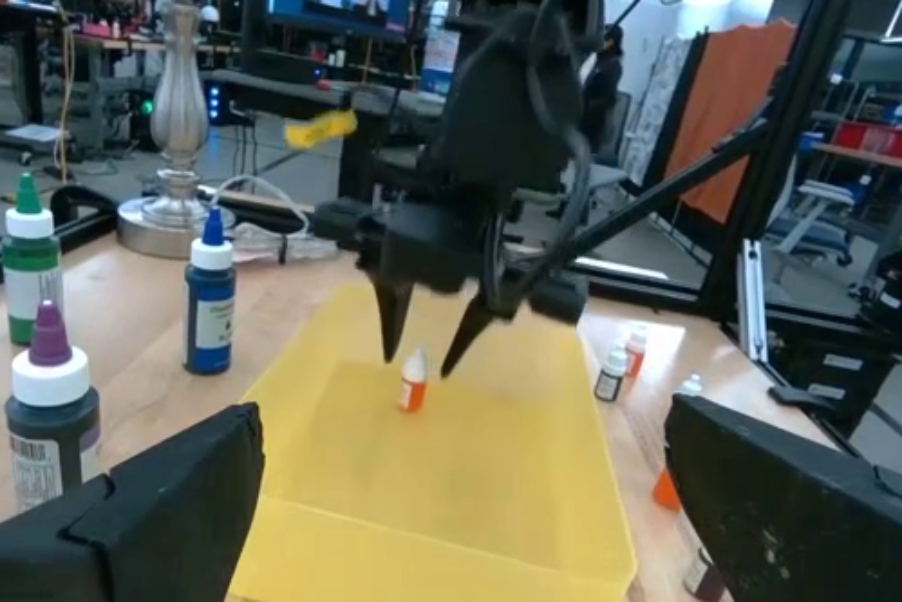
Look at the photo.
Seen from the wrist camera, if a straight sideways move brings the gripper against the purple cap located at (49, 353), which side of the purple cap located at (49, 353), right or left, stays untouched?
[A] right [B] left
B
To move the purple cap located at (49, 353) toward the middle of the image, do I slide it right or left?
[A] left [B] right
B
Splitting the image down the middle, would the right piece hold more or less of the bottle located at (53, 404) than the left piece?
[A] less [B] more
A
